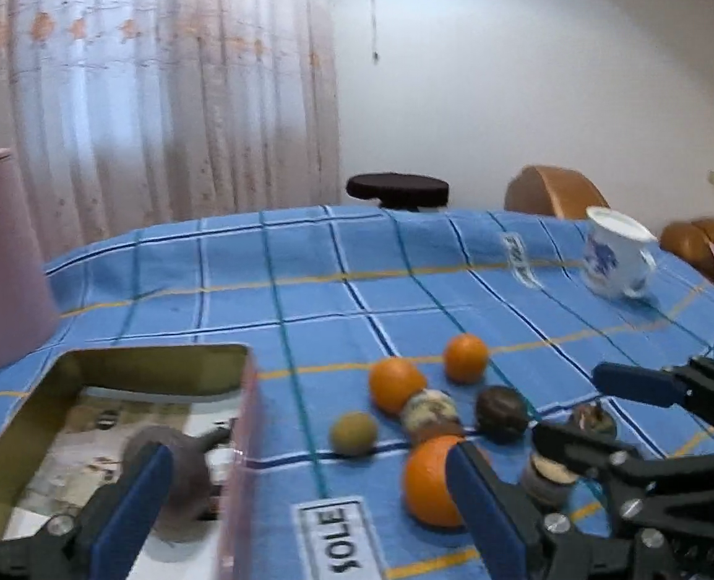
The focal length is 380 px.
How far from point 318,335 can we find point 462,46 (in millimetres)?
2558

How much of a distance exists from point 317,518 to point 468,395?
139 mm

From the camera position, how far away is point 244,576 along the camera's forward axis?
4.82 inches

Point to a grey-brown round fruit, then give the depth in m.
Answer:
(189, 478), 0.139 m

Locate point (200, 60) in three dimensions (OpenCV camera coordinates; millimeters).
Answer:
(-563, -929, 1198)

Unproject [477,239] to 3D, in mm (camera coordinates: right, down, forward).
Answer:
(154, -67, 462)

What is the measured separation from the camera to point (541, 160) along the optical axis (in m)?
2.270

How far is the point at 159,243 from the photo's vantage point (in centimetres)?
40.1

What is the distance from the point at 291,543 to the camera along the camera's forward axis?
0.147 metres

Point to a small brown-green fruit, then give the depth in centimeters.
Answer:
(354,433), 19.8 centimeters

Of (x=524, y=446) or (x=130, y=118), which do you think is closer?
(x=524, y=446)

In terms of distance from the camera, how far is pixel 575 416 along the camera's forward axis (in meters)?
0.209

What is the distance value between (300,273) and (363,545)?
0.309 meters

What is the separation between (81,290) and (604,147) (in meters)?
2.874

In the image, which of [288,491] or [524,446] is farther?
[524,446]

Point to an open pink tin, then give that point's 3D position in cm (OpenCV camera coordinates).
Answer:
(232, 540), at (-4.6, 9.5, 11.5)

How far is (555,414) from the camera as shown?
0.233 m

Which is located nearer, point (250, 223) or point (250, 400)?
point (250, 400)

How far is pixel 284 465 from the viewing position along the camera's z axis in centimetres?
19.2

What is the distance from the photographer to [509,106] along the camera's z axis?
7.167ft
